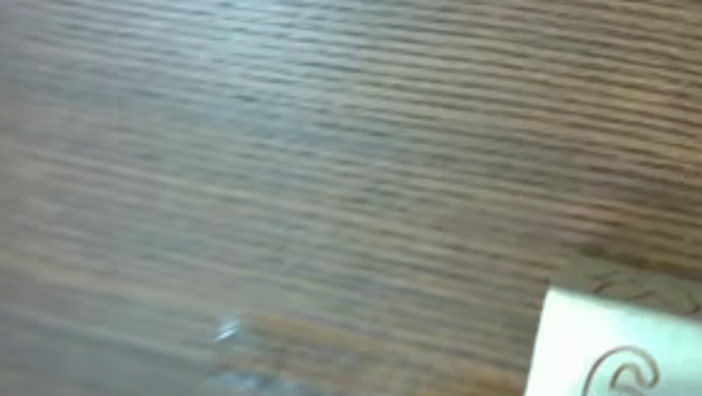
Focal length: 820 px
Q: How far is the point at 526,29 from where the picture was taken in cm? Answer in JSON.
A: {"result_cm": 15.1}
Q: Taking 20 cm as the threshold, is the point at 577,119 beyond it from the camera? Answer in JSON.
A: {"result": false}
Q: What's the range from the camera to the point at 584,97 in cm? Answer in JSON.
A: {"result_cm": 14.9}
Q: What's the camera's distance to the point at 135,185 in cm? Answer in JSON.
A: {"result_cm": 19.1}
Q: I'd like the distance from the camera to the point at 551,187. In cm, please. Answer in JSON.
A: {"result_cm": 15.3}
